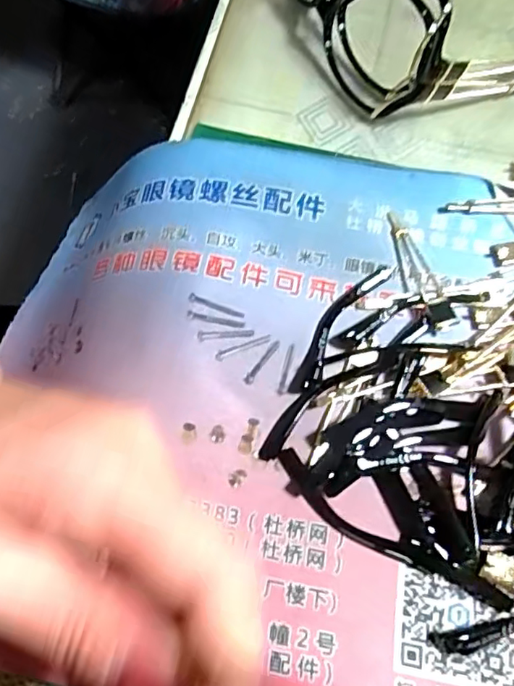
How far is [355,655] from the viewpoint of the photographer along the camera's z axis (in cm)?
21.6

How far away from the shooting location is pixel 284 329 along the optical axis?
260 millimetres

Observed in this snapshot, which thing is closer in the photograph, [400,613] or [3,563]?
[3,563]

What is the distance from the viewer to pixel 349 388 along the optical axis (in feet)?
0.828

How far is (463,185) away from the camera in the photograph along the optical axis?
298mm

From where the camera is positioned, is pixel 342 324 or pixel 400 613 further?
pixel 342 324

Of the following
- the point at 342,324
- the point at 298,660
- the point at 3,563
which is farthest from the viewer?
the point at 342,324

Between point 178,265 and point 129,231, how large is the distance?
0.036 meters

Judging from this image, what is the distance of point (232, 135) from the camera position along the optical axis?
0.300 meters

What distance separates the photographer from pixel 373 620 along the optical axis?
0.735 ft

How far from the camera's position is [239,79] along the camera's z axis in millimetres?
320

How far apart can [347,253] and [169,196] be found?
0.091 metres

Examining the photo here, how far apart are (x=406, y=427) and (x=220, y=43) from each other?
23.8cm

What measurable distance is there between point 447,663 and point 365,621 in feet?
0.110

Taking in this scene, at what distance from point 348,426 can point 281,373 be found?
0.120ft

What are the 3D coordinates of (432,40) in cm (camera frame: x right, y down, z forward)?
(8.0, -14.3, 29.1)

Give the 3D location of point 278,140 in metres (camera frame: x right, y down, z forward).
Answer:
(0.008, -0.106, 0.309)

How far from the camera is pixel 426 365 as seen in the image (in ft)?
0.852

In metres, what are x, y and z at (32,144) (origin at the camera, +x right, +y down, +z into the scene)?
(-0.506, -0.440, 1.238)

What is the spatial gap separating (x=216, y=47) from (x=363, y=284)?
166mm

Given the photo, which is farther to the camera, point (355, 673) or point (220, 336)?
point (220, 336)

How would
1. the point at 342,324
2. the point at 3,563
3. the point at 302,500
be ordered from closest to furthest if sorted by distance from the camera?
the point at 3,563
the point at 302,500
the point at 342,324

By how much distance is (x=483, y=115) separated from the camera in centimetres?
32.5
